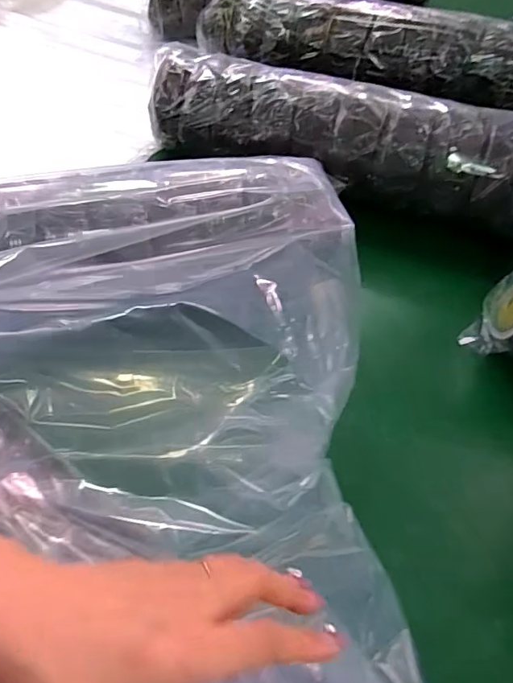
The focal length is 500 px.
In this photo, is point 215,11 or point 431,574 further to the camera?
point 215,11

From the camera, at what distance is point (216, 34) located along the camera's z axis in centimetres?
105.0

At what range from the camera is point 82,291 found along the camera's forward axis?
60.0 centimetres

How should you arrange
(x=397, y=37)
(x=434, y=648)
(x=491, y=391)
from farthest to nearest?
1. (x=397, y=37)
2. (x=491, y=391)
3. (x=434, y=648)

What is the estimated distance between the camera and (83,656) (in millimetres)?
222

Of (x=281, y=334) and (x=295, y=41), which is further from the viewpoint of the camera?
(x=295, y=41)

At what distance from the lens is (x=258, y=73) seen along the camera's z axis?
83.0 cm

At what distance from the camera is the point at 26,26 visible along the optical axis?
1273 mm

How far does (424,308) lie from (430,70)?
52.3 cm

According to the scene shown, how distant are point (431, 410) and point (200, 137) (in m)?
0.58

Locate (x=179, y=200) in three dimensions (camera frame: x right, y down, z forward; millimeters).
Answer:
(-103, -186, 625)

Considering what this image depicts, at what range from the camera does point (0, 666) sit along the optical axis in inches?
8.31

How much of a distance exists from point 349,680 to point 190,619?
217 millimetres

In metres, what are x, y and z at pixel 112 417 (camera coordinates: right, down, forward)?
(-0.193, 0.095, 0.649)

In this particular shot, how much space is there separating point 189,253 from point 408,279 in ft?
1.27

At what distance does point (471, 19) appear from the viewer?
3.196ft

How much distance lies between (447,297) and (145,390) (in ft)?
1.55

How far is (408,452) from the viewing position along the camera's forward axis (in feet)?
2.22

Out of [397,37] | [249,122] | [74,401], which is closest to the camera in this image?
[74,401]

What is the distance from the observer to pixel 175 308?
431 mm

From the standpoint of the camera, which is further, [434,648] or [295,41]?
[295,41]

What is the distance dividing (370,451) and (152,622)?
1.508ft

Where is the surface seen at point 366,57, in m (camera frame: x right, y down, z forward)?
(0.217, -0.583, 1.007)
